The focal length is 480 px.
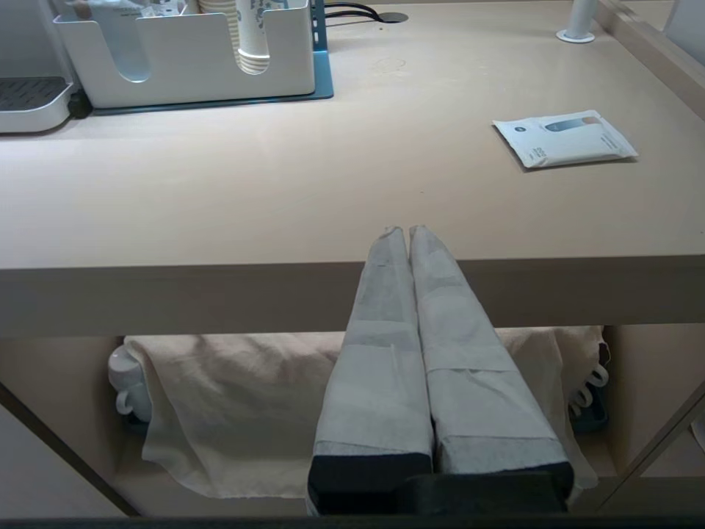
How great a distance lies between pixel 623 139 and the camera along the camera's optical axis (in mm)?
503

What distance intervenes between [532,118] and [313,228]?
12.02 inches

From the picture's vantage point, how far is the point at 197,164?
513mm

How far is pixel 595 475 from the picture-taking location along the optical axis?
74.8cm

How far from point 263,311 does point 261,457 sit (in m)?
0.440

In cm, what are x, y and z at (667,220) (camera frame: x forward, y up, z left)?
(42.0, 4.0, -28.3)

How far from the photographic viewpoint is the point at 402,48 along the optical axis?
72.9cm

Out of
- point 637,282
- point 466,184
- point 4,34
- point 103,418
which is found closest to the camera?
point 637,282

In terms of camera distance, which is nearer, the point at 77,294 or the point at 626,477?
the point at 77,294

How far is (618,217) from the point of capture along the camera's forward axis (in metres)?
0.426

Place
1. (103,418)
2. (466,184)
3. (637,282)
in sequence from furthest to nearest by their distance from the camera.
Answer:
(103,418)
(466,184)
(637,282)

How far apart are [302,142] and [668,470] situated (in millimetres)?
772

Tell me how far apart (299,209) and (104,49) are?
0.328m

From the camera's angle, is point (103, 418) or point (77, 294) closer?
point (77, 294)

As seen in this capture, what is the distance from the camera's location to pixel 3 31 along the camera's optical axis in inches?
23.19

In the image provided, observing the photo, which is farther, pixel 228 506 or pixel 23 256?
pixel 228 506

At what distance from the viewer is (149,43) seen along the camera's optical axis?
1.833ft

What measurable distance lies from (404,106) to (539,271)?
0.293 metres

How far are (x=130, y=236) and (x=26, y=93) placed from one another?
31.5 cm

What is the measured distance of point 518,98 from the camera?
598 mm

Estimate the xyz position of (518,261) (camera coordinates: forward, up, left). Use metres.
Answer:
(0.395, 0.002, -0.138)

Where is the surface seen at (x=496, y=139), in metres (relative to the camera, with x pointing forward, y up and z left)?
(0.529, 0.139, -0.159)

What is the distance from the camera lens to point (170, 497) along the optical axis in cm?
80.3
